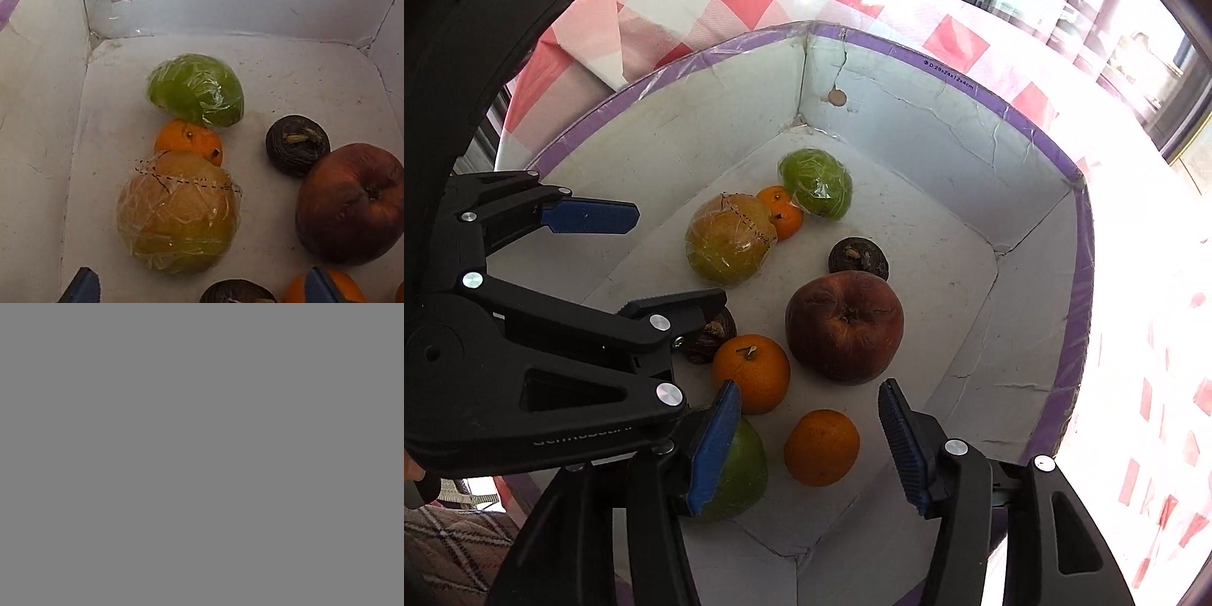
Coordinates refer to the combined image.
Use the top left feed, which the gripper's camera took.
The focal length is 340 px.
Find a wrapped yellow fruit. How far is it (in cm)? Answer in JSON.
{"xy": [177, 213], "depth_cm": 14.9}
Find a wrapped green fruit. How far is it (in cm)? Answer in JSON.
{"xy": [197, 89], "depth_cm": 17.6}
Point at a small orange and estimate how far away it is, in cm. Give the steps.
Position in the image: (188, 141)
Edge pixels: (157, 135), (222, 147)
Size in pixels = sqrt((222 - 157)**2 + (147 - 135)**2) = 66 px
True size ~ 3.6 cm
Depth = focal length * true size / size in pixels = 340 * 3.6 / 66 = 18.5 cm
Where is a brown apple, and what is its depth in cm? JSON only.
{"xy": [353, 204], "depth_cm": 14.5}
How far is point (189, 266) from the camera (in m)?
0.156
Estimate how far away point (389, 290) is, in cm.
18.2
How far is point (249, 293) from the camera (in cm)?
15.7
